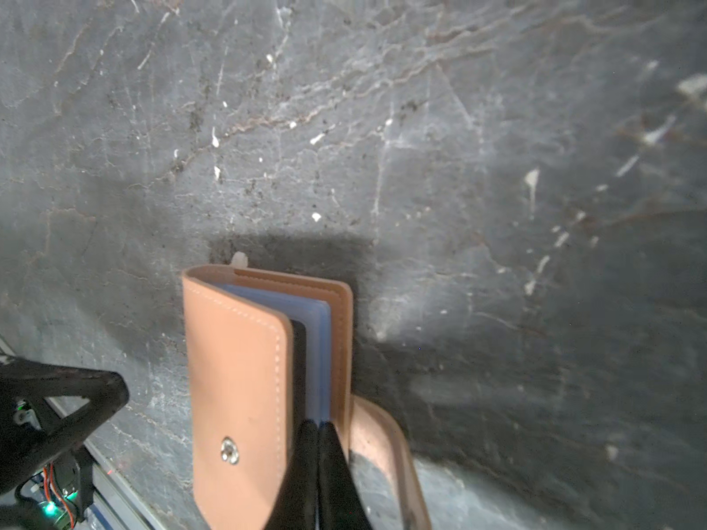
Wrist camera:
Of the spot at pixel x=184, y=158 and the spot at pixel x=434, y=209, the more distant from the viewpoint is the spot at pixel x=184, y=158.
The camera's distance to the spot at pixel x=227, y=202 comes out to 13 cm.
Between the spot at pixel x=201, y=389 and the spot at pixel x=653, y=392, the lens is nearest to the spot at pixel x=653, y=392.
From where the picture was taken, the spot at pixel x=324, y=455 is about 8 cm away.
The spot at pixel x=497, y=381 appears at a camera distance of 9 cm.
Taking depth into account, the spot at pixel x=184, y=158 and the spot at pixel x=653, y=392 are 18 cm apart.
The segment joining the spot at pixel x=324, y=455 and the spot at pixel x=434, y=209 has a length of 7 cm.
